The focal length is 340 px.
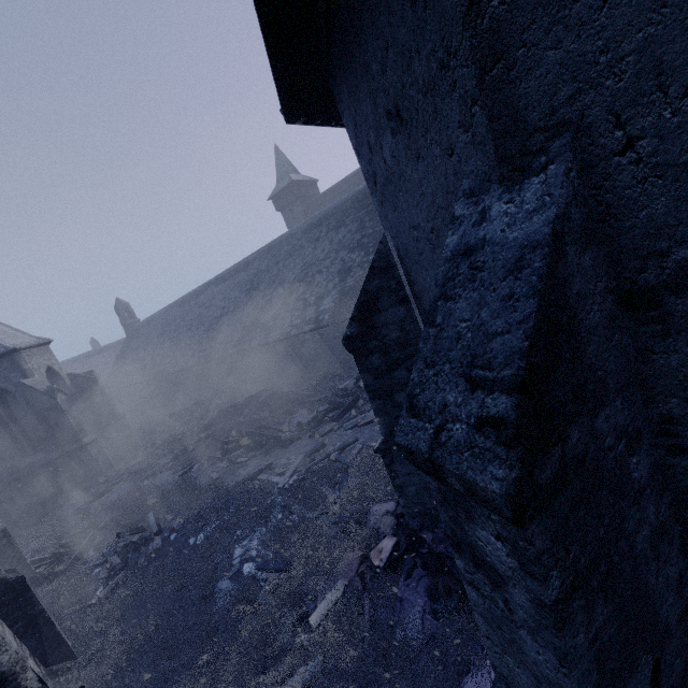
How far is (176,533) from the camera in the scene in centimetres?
990

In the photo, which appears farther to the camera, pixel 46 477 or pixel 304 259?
pixel 304 259

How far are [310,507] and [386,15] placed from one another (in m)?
8.67

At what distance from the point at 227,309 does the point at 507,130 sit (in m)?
27.2

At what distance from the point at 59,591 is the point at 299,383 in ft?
38.6

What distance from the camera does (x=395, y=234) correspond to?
4.38 meters

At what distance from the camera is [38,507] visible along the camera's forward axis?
50.8 ft

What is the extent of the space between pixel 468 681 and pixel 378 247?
5.15 metres

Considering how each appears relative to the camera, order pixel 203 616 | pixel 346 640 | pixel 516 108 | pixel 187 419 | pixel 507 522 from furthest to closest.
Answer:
1. pixel 187 419
2. pixel 203 616
3. pixel 346 640
4. pixel 516 108
5. pixel 507 522

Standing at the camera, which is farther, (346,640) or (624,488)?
(346,640)

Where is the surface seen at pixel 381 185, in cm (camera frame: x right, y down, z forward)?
(44, -187, 405)

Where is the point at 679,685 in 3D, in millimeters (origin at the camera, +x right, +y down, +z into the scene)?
(1864, 1894, 1909)

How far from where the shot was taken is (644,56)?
4.24ft

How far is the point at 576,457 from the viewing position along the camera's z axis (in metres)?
1.45

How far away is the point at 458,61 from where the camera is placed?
1685 millimetres

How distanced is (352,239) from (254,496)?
13953 millimetres

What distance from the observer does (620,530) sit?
160 centimetres

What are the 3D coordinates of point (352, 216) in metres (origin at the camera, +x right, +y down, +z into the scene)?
(0.46, -7.31, 19.75)

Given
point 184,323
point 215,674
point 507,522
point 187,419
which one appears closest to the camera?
point 507,522

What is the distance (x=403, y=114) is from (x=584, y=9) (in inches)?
55.4

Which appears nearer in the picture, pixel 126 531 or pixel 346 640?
pixel 346 640

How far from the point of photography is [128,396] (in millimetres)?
38156

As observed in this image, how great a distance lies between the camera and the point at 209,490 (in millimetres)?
11273
